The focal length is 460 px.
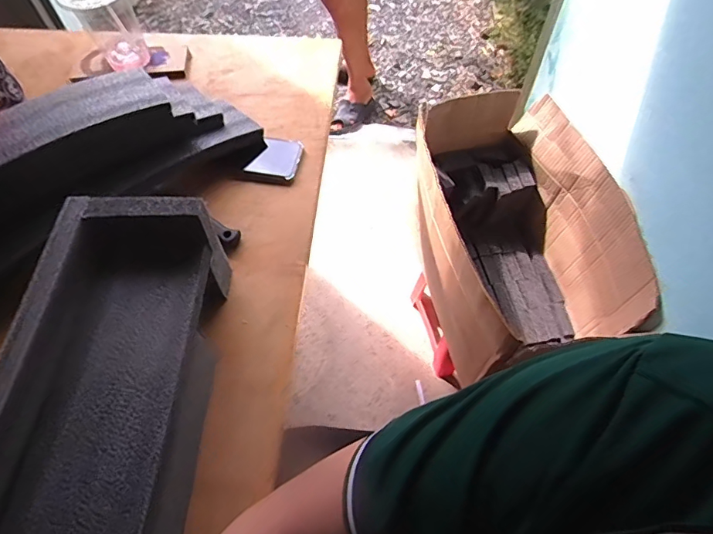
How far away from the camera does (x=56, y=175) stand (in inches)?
25.60

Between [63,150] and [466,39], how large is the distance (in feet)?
7.14

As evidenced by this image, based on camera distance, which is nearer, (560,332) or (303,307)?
(560,332)

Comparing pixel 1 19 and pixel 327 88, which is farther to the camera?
pixel 1 19

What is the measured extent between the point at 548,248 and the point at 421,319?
0.47 metres

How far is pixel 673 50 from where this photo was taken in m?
0.68

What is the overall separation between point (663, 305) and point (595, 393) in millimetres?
601

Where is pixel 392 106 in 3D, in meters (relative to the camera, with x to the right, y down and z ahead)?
(0.159, -0.719, 2.068)

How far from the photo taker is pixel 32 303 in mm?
447

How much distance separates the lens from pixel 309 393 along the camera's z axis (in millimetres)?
1344

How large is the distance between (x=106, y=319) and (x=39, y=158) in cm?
29.8

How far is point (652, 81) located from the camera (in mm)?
734

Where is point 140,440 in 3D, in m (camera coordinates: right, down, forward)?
(-0.201, 0.162, 0.432)

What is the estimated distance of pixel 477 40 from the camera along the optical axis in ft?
7.61

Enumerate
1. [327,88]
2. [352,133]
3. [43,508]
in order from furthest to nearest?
1. [352,133]
2. [327,88]
3. [43,508]

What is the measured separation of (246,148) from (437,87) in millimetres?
1652

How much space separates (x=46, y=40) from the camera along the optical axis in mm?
907

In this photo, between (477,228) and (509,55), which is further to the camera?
(509,55)

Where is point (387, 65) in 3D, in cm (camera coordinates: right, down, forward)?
(14.6, -95.2, 218.3)

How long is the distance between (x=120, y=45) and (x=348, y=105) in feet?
3.91

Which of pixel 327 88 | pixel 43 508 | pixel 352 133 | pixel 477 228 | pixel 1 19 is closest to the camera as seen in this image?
pixel 43 508

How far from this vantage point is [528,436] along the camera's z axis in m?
0.22

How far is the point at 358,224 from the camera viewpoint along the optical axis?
63.78 inches
